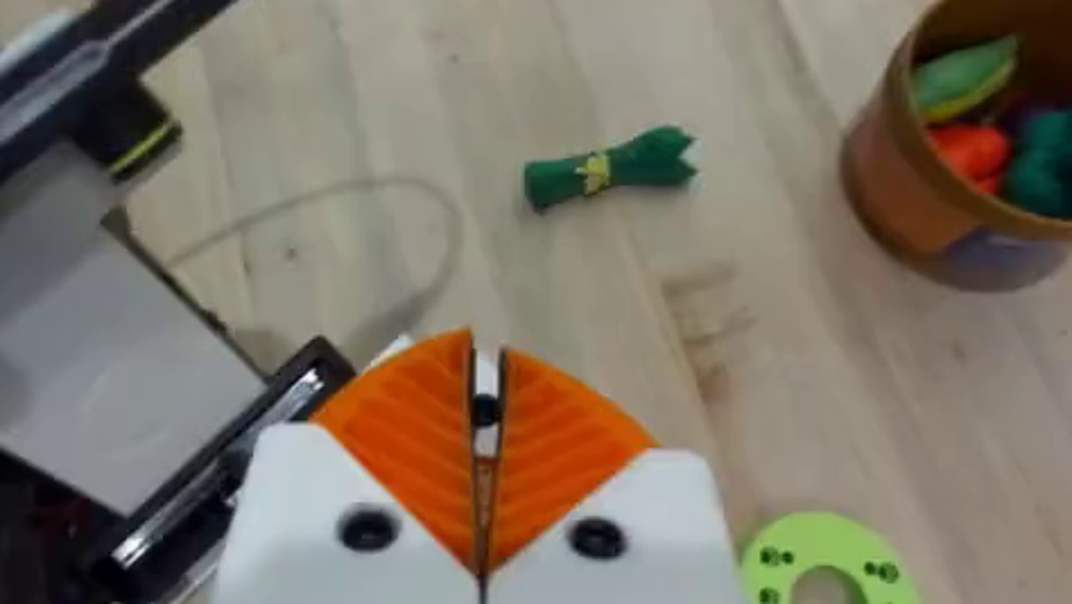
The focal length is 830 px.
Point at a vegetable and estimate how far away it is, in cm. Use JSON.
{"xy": [611, 168], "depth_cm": 47.6}
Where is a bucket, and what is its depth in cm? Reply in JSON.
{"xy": [996, 121], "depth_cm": 45.8}
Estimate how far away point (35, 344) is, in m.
0.196
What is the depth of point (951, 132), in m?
0.438
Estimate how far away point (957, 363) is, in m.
0.459
